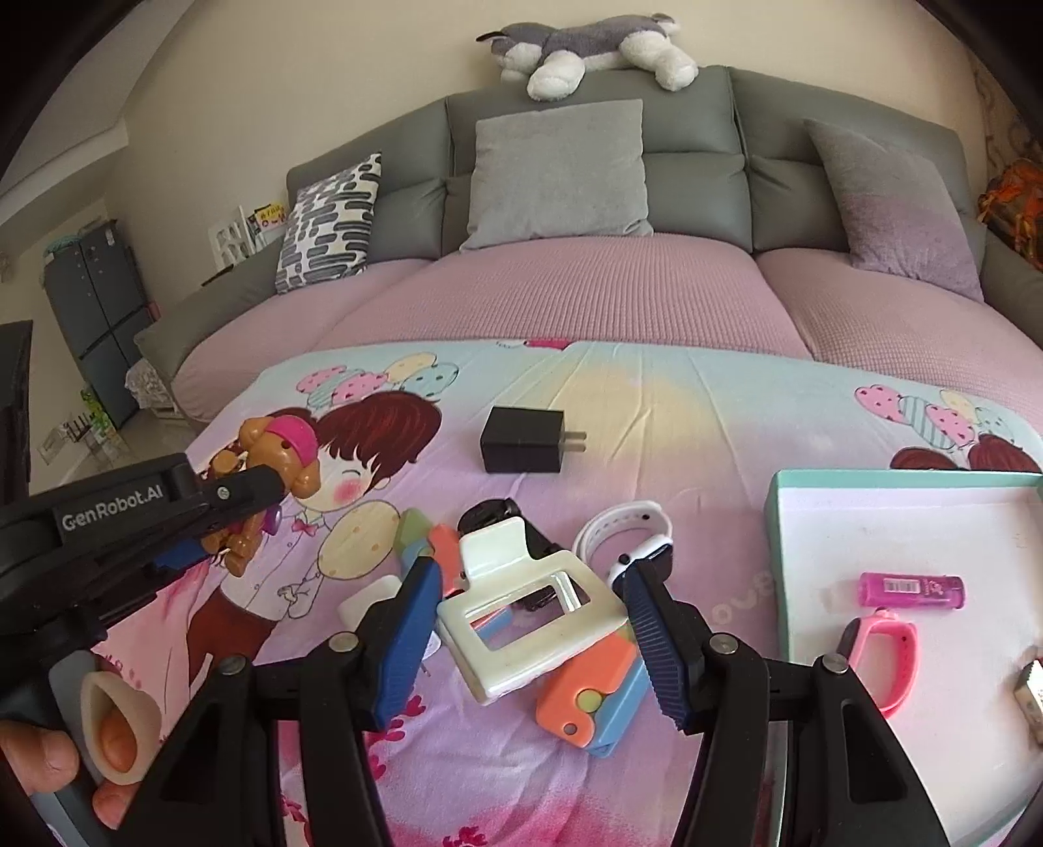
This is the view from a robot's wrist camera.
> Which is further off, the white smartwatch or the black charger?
The black charger
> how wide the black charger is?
About 44 millimeters
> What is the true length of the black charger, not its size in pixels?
About 73 millimeters
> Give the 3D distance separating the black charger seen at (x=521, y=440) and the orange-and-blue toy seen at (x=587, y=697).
About 159 millimeters
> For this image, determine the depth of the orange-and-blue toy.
About 147 millimeters
